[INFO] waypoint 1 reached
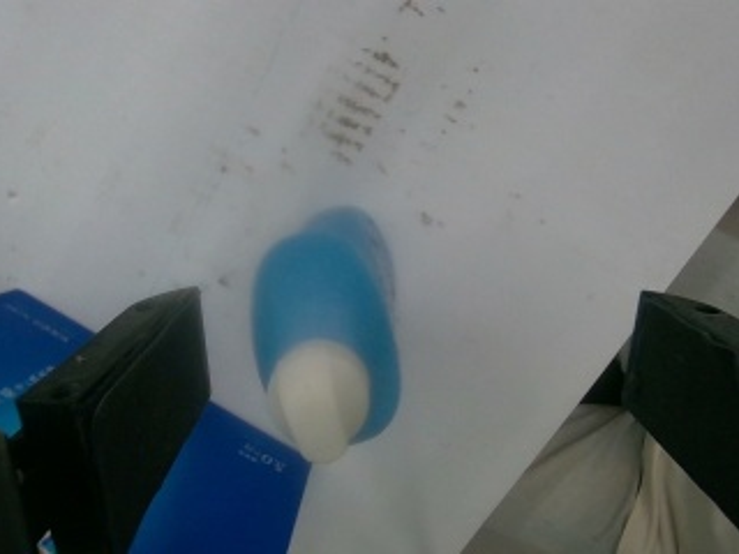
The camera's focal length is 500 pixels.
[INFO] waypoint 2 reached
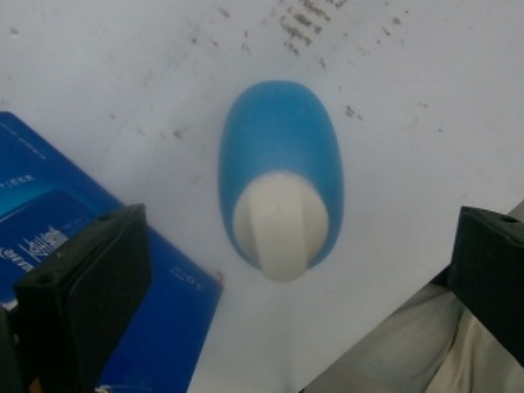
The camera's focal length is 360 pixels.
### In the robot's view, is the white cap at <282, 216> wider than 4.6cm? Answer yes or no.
no

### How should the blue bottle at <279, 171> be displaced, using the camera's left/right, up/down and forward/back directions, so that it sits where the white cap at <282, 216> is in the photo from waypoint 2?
right 0.1cm, then down 1.6cm, then back 1.3cm

